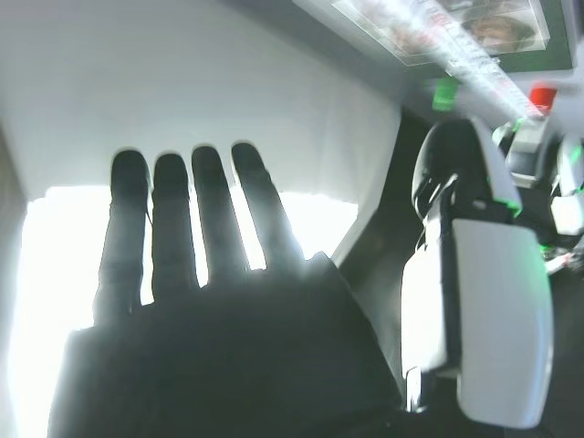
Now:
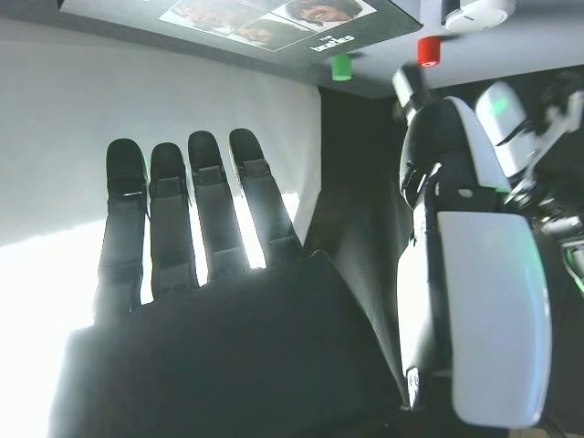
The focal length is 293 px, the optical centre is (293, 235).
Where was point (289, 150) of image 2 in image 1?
[362, 163]
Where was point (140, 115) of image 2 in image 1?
[247, 95]
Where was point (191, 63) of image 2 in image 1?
[303, 56]
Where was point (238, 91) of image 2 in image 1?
[335, 94]
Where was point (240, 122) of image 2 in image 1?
[329, 125]
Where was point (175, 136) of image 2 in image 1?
[271, 124]
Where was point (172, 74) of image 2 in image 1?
[285, 62]
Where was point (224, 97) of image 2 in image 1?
[322, 96]
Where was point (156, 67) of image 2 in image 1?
[273, 52]
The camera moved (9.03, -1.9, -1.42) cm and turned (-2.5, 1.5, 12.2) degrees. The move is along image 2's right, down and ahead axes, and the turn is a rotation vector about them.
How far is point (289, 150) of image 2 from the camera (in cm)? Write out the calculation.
Same point in image 1: (362, 163)
Lens distortion: small
Corrected for the turn = (362, 163) rotated by (2.5, -1.5, -12.2) degrees = (337, 137)
Disparity in x = 337 - 289 = 48 px
Pixels from centre = 337 - 293 = 44 px
Depth = (focal length * move right - pixels from centre * move ahead) / disparity = (293 * 9.03 - 44 * (-1.42)) / 48 = (2645.79 - (-62.48)) / 48 = 2708.27 / 48 = 56.4 cm
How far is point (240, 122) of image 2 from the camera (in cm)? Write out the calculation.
Same point in image 1: (329, 125)
Lens distortion: small
Corrected for the turn = (329, 125) rotated by (2.5, -1.5, -12.2) degrees = (296, 106)
Disparity in x = 296 - 240 = 56 px
Pixels from centre = 296 - 293 = 3 px
Depth = (focal length * move right - pixels from centre * move ahead) / disparity = (293 * 9.03 - 3 * (-1.42)) / 56 = (2645.79 - (-4.26)) / 56 = 2650.05 / 56 = 47.3 cm
